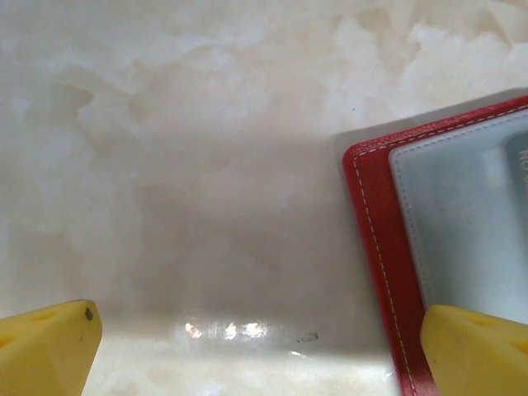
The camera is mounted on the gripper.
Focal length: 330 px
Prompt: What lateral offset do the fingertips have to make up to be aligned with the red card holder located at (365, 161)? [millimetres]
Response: 32 mm to the right

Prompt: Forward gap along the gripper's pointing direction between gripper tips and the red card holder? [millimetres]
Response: ~26 mm

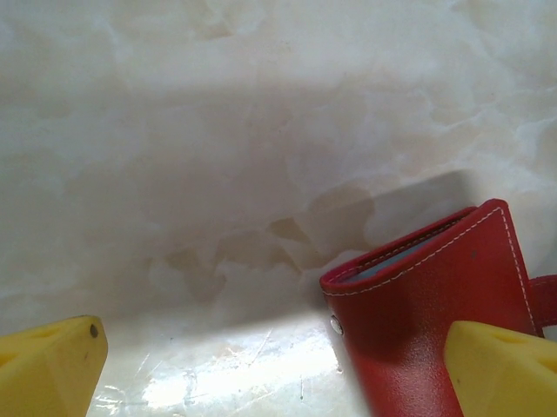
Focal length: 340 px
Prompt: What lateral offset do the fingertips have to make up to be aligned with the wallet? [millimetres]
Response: 36 mm to the right

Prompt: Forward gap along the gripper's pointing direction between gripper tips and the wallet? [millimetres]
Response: ~12 mm

